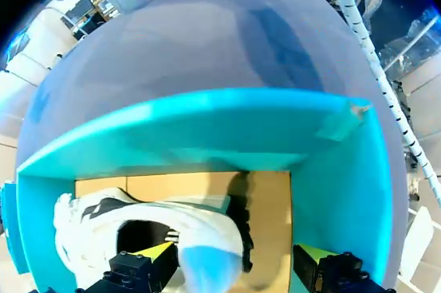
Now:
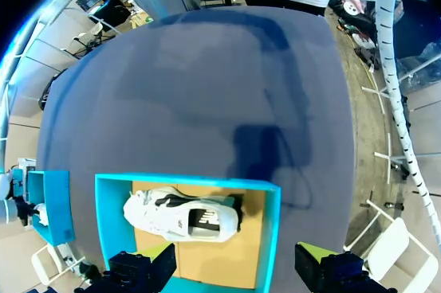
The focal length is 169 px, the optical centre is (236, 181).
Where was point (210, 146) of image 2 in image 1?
hidden
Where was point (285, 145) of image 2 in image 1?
hidden
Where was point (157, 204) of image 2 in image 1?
[83, 216]
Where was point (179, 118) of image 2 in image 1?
[138, 85]
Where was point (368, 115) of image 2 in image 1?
hidden
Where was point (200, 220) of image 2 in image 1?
hidden
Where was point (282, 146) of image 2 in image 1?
hidden
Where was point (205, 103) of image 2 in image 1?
[174, 60]
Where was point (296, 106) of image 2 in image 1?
[307, 51]
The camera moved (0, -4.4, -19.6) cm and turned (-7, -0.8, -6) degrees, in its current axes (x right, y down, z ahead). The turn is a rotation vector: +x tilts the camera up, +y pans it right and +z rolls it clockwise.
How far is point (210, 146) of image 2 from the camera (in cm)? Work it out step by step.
Match in image 1: hidden, so can't triangulate
Estimated depth: about 39.1 cm
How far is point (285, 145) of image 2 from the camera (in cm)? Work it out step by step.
Match in image 1: hidden, so can't triangulate
Estimated depth: about 37.8 cm
